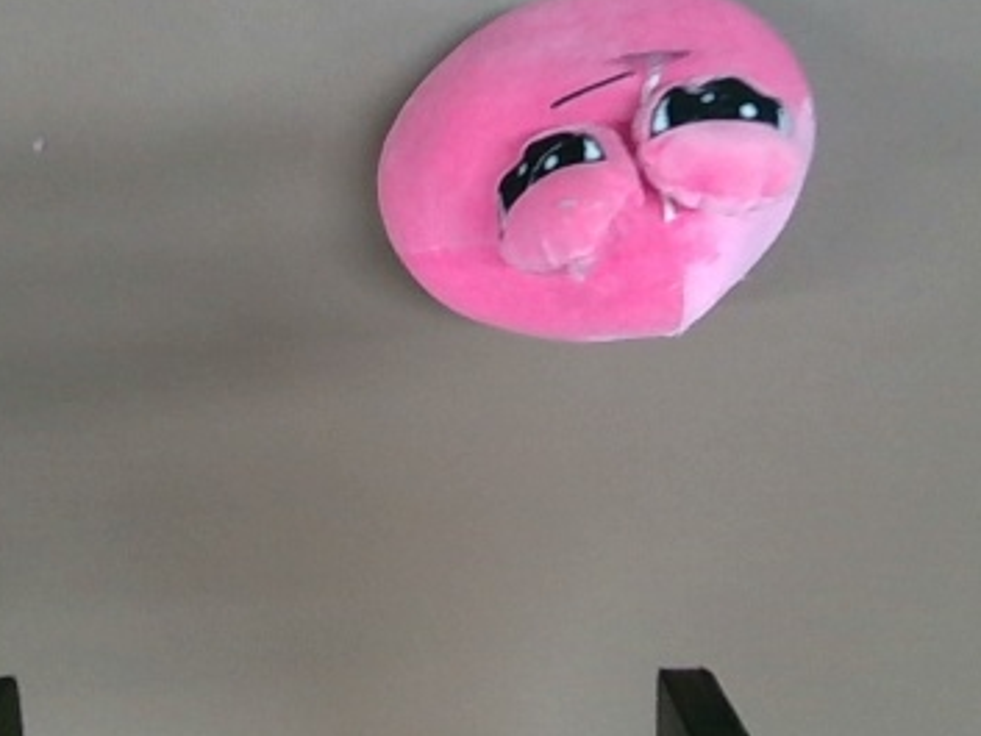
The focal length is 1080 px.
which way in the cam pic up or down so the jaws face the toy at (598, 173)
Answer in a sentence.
Go up.
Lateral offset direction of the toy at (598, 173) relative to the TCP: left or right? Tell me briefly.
Right.
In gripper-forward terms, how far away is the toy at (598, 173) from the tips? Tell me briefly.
Close to 20.8 centimeters.
